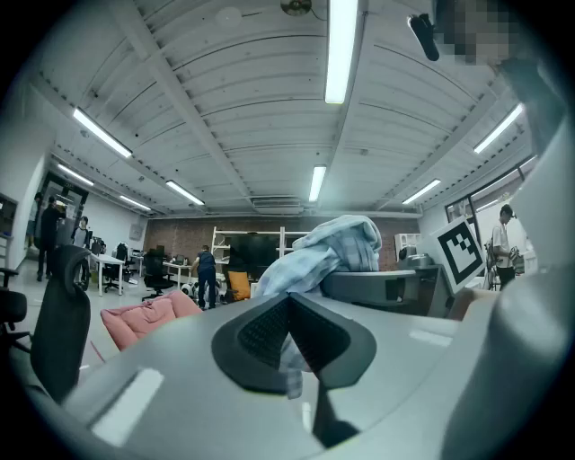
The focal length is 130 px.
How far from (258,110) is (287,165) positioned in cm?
127.0

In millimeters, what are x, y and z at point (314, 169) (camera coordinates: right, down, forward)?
(469, -1020, 2145)

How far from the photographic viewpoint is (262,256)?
10.856 feet

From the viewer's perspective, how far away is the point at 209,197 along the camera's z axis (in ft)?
12.567

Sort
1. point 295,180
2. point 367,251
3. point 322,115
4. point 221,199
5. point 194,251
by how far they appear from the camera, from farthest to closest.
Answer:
point 194,251 > point 221,199 > point 295,180 > point 322,115 > point 367,251

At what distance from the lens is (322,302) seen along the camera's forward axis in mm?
89

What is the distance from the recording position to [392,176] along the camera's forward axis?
2638 mm

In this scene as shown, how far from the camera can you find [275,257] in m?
3.329

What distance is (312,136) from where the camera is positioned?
188.3 centimetres

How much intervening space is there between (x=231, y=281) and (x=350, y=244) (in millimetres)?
2516

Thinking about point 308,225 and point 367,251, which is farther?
point 308,225

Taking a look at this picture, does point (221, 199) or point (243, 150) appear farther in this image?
point (221, 199)

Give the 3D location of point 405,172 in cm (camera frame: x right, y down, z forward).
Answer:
(276.0, -132.7, 242.3)

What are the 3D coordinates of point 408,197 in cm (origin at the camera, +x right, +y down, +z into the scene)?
(336.4, -90.7, 296.9)

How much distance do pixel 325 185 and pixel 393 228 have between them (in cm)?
330.3

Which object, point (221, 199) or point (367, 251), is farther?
point (221, 199)

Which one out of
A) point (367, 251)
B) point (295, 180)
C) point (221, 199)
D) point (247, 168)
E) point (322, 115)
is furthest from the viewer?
point (221, 199)

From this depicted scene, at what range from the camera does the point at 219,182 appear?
3134 mm

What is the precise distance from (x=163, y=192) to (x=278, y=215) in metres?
3.794

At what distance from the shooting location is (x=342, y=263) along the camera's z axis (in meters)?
0.156

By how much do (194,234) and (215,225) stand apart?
891 millimetres

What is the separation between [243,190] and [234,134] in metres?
1.598

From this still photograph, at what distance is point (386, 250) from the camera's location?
3965mm
